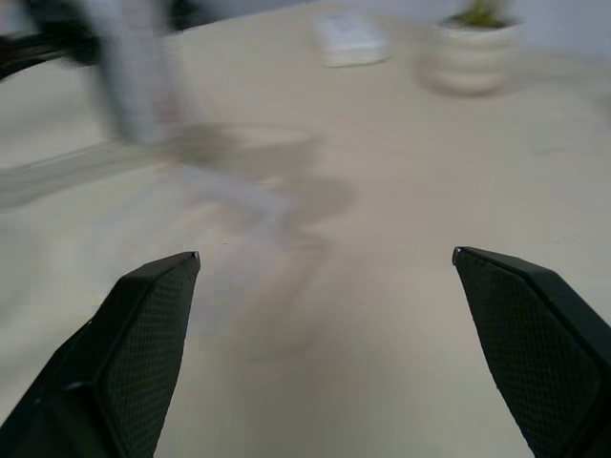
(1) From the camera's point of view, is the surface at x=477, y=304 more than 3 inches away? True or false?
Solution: True.
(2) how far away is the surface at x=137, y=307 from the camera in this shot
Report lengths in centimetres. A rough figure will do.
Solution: The surface at x=137, y=307 sits about 7 centimetres away.
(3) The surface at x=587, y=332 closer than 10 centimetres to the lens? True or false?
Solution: True.
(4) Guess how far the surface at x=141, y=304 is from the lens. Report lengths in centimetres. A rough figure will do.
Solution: 7 centimetres from the camera.
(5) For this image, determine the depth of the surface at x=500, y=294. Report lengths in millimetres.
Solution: Estimated at 80 millimetres.
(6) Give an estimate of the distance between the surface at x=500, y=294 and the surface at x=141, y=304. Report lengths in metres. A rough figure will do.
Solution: It's about 0.07 metres.
